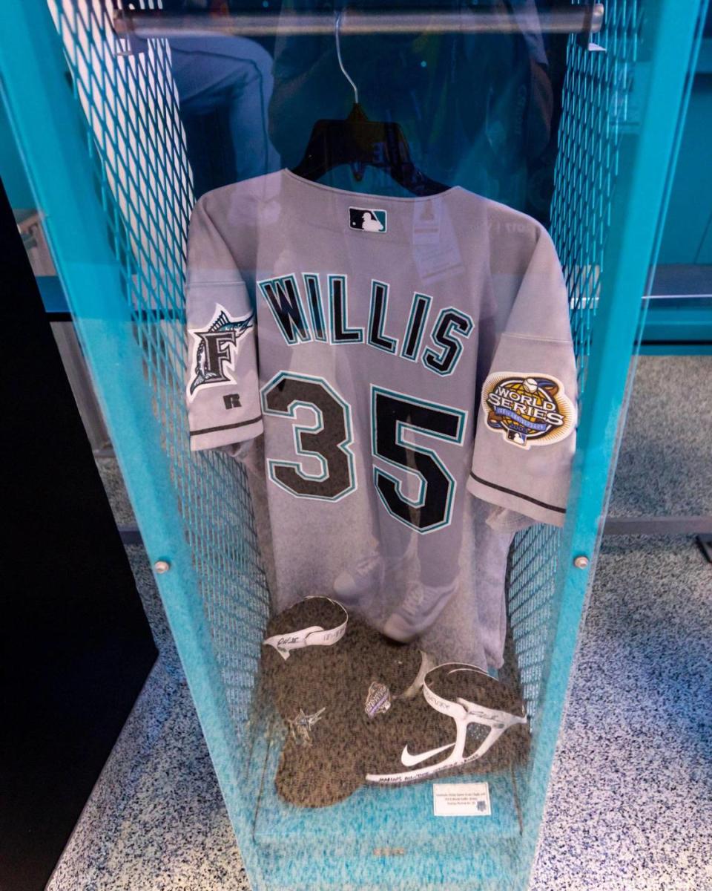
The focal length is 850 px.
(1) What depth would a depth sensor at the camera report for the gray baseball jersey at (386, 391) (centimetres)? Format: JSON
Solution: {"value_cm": 120}
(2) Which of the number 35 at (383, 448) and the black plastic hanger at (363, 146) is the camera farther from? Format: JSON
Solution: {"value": "number 35"}
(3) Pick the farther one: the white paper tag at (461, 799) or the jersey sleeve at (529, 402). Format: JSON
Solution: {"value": "white paper tag"}
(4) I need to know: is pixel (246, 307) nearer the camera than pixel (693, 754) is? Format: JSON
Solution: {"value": true}
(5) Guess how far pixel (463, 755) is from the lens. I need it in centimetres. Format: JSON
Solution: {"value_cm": 133}
